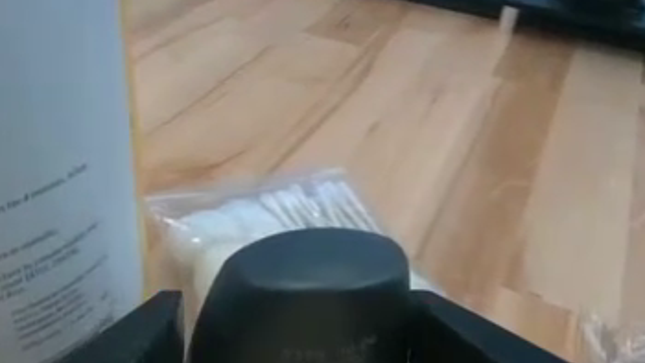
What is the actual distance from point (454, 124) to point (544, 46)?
148mm

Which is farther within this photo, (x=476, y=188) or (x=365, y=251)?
(x=476, y=188)

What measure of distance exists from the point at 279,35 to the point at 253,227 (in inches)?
9.18

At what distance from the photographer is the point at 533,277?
25.5cm

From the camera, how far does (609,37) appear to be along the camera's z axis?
18.20 inches

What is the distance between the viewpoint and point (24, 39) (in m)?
0.095

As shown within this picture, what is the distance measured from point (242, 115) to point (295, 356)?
26.0 cm

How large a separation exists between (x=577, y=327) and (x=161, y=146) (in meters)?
0.206

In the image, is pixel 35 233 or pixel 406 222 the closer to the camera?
pixel 35 233

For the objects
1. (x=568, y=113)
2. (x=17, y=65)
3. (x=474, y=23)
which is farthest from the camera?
(x=474, y=23)

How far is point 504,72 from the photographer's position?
414 mm

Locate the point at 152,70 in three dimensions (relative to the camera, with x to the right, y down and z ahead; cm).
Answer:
(-10.8, -6.9, 37.0)

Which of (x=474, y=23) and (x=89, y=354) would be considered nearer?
(x=89, y=354)

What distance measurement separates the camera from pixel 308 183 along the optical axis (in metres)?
0.278

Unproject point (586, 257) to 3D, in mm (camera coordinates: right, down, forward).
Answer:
(112, 33, 269)

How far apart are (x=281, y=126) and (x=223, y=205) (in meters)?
0.094

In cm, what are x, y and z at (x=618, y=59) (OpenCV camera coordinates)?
(20.4, -8.4, 44.7)

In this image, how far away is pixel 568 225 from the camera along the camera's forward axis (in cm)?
28.6

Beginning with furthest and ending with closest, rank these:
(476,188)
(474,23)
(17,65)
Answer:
(474,23), (476,188), (17,65)

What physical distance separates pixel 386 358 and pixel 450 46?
37.4 centimetres

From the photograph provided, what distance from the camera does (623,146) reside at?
349 mm

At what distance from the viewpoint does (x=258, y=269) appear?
0.095 m

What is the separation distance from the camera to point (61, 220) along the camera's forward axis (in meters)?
0.118
